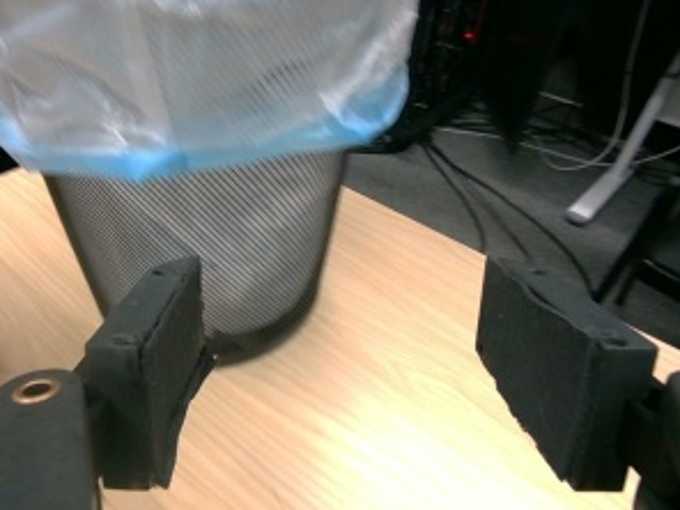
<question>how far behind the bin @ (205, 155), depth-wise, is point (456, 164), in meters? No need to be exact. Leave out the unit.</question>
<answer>1.66</answer>
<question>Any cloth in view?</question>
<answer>nope</answer>
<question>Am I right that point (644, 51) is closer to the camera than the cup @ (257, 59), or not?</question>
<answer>can't see any cup</answer>
